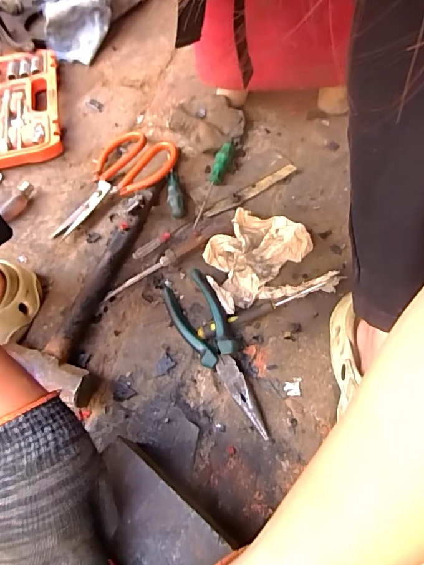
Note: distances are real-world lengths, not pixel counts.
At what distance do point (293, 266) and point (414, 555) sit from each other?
0.36 meters

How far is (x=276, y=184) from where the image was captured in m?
0.54

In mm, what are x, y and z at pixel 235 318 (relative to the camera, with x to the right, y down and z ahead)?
(25, 39, 443)

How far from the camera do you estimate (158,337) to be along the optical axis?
0.46 meters

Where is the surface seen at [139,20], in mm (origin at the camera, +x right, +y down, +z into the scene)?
(-133, -484, 758)

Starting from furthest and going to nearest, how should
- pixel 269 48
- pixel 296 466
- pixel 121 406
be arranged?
pixel 269 48, pixel 121 406, pixel 296 466

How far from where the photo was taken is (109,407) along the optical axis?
1.367 ft

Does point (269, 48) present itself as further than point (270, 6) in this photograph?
Yes

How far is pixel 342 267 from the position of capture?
1.557ft

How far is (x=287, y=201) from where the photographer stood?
529 millimetres

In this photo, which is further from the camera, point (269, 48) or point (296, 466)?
point (269, 48)

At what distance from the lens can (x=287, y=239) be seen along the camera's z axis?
475mm

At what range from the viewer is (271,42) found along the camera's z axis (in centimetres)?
49.4

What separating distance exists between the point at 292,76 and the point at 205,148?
145 millimetres

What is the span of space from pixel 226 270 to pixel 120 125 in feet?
1.01

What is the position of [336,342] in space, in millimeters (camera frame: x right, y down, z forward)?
(122, 59, 401)

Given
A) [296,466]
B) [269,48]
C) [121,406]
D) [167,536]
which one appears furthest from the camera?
[269,48]

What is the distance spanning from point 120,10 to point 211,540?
820mm

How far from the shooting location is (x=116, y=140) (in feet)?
2.00

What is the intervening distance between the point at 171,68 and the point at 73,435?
1.983 feet

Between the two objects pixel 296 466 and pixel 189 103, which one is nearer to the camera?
pixel 296 466

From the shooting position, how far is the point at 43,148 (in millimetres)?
590

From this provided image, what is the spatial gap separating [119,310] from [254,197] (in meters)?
0.23
